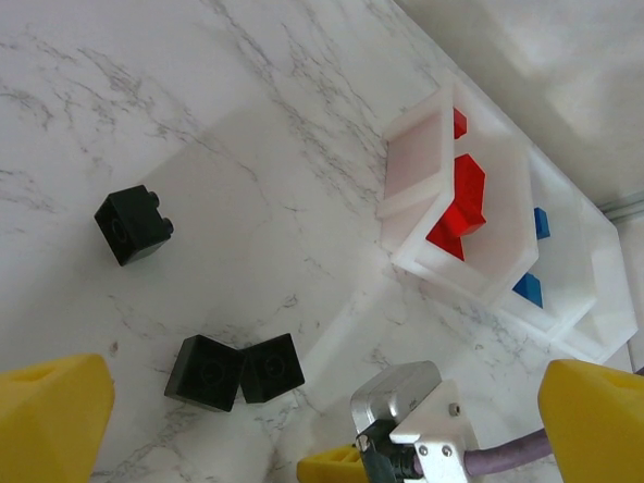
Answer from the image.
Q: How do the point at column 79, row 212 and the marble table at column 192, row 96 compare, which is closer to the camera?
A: The point at column 79, row 212.
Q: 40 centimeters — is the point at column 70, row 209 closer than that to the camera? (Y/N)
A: Y.
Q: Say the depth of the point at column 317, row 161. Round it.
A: About 35 centimeters.
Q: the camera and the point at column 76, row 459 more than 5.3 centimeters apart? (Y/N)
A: Y.
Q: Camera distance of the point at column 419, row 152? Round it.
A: About 37 centimeters.
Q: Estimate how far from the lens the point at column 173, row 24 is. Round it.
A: About 30 centimeters.
